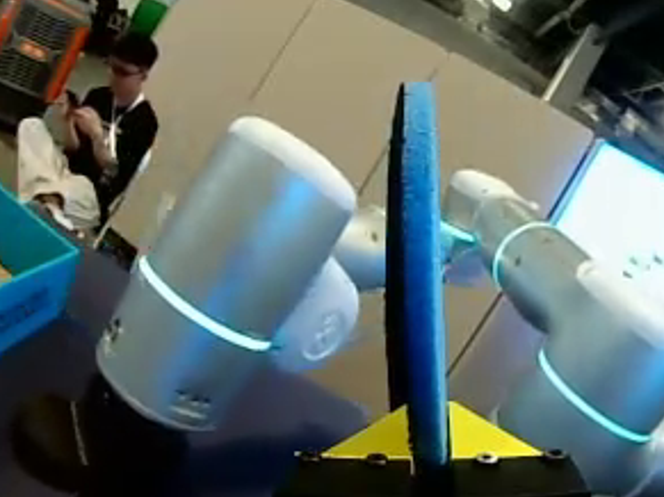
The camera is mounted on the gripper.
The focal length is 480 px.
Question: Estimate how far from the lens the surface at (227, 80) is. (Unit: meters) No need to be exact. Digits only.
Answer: 2.4

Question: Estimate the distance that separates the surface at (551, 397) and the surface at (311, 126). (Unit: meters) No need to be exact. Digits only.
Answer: 2.1

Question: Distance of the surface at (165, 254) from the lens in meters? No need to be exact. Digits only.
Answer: 0.3

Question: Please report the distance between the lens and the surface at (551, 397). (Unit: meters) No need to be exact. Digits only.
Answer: 0.3

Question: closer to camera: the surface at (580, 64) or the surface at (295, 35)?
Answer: surface at (295, 35)

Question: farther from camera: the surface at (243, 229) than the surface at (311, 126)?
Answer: no

